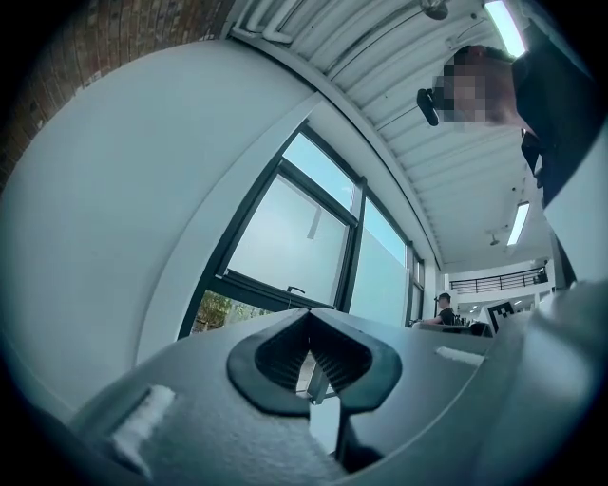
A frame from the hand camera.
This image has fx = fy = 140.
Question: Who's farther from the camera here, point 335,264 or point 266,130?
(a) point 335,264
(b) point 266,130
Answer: a

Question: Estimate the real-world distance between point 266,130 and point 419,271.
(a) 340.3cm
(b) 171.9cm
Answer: a

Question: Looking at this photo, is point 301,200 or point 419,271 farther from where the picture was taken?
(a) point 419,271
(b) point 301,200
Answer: a

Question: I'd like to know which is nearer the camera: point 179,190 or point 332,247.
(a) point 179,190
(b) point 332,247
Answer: a

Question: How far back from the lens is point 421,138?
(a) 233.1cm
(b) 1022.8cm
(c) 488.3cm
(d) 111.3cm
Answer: d

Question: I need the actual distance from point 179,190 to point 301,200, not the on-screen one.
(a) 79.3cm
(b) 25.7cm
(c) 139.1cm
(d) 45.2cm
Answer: a

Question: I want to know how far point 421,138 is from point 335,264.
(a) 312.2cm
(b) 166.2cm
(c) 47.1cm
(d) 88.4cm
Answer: b

